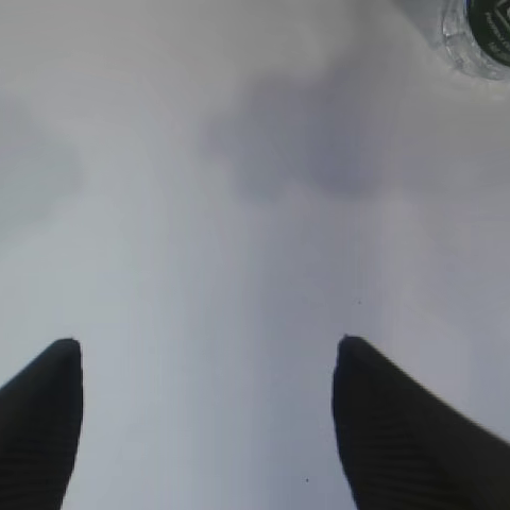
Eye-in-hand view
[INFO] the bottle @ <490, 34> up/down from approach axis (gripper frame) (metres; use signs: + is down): -0.07
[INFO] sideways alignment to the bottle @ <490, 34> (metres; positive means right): 0.14
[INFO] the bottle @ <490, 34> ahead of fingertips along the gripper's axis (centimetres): 17
